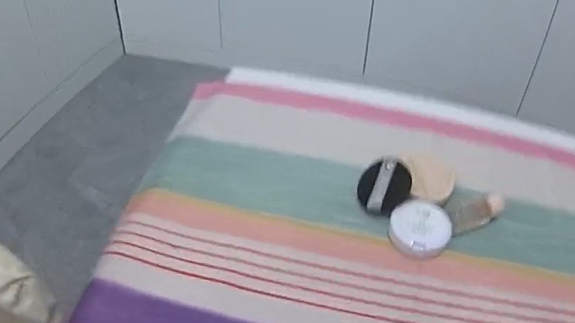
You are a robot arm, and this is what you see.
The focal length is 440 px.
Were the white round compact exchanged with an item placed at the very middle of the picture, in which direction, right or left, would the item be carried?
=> right
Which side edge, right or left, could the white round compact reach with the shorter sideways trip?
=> right
